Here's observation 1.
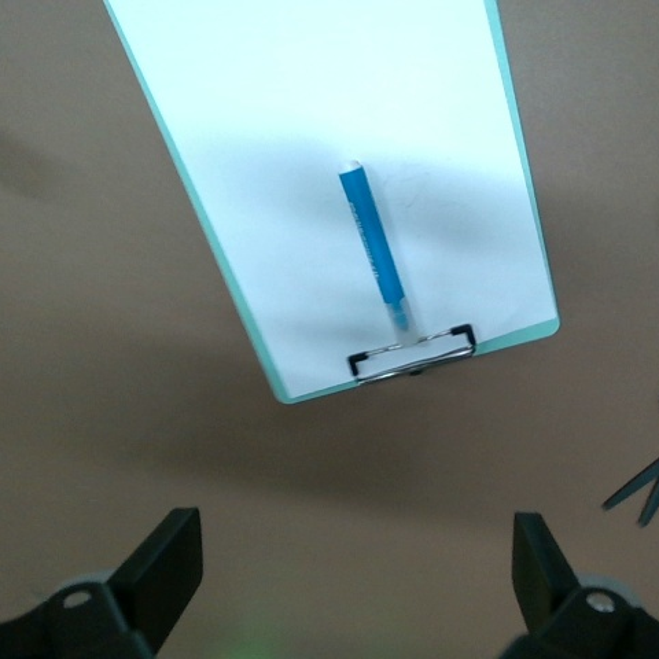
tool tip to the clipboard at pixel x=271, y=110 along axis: 19.6 centimeters
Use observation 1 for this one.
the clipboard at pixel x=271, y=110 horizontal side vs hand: left
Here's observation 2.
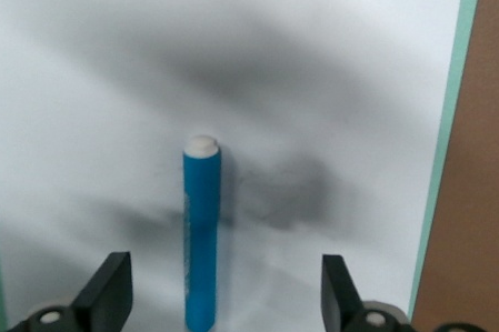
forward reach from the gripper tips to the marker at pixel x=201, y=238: 3.7 centimeters
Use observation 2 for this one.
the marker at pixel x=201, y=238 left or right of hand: left
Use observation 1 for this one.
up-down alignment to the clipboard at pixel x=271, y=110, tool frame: up by 17.9 centimeters
